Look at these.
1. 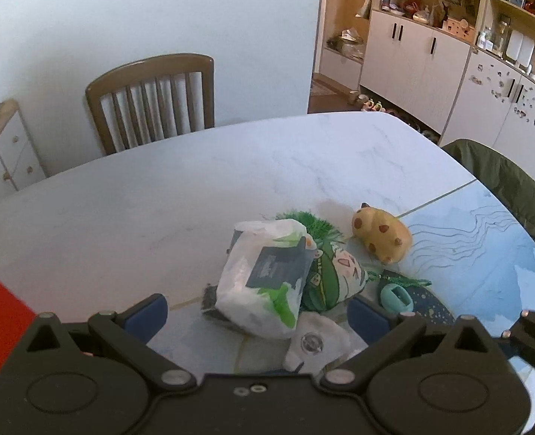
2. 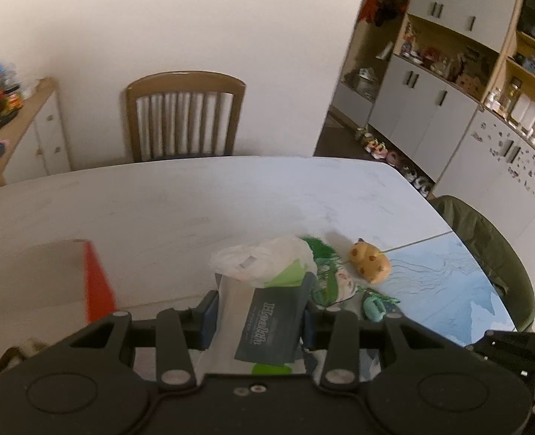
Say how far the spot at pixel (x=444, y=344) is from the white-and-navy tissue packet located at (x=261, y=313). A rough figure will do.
Around 9 cm, point to point.
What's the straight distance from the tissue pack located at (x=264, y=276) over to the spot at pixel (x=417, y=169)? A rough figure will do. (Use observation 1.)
Roughly 37 cm in a straight line.
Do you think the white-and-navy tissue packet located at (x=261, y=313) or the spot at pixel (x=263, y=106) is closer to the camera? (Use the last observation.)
The closer one is the white-and-navy tissue packet located at (x=261, y=313).
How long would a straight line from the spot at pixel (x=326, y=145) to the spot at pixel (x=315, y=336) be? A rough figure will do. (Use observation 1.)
Roughly 33 cm.
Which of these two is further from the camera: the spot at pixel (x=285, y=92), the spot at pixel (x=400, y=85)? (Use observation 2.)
That would be the spot at pixel (x=400, y=85).
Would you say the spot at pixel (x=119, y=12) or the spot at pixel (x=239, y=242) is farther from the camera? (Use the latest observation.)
The spot at pixel (x=119, y=12), it's more distant.
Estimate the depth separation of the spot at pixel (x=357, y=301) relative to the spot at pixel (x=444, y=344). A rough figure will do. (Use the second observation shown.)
Looks like 31 cm.
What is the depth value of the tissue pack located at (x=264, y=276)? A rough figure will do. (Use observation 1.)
Close to 20 cm.
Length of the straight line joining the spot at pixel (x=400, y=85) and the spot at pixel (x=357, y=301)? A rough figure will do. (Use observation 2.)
It comes to 242 cm.
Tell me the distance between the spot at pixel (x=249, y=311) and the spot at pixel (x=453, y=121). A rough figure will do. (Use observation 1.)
It's about 214 cm.
